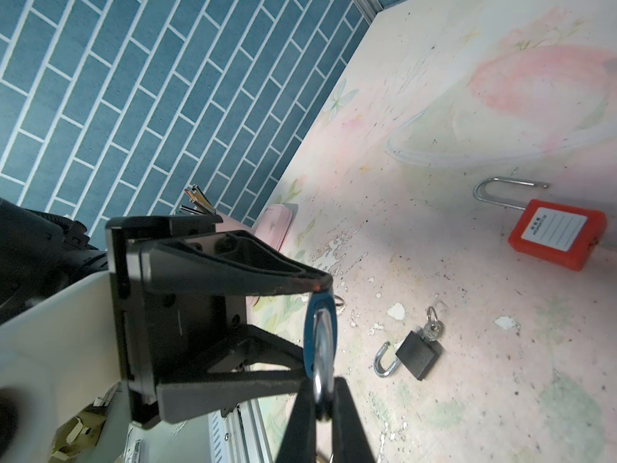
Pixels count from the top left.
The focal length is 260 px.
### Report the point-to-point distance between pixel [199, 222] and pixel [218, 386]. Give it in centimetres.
8.3

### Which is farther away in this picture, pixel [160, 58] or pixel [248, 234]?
pixel [160, 58]

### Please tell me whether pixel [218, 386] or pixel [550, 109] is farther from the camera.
pixel [550, 109]

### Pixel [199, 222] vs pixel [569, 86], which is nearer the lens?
pixel [199, 222]

